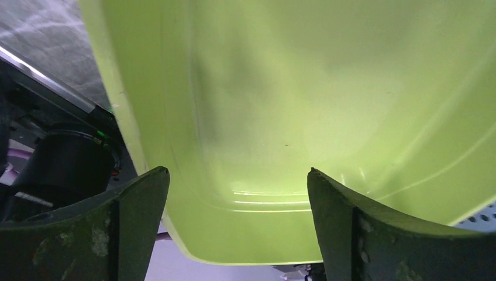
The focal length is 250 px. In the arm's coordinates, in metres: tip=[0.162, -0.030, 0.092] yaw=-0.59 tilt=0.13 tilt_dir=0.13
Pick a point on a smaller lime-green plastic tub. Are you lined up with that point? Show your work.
Smaller lime-green plastic tub: pixel (264, 89)
Going straight down, the gripper lands at: (230, 88)
Error right in the image ≈ 0.028 m
Error up in the image ≈ -0.002 m
Image right, in the arm's axes = (cos(yaw), sin(yaw)) = (cos(-0.59), sin(-0.59)) = (0.831, -0.556)
Image up, in the arm's axes = (-sin(yaw), cos(yaw)) = (0.556, 0.831)
Move = error right × image right + error up × image up = 0.028 × (0.831, -0.556) + (-0.002) × (0.556, 0.831) = (0.022, -0.017) m
New position = tip + move = (0.162, -0.030) + (0.022, -0.017) = (0.184, -0.047) m
Distance to move = √(0.022² + (-0.017)²) = 0.028 m
Lined up (within 0.02 m)? 0.028 ≥ 0.02, so no
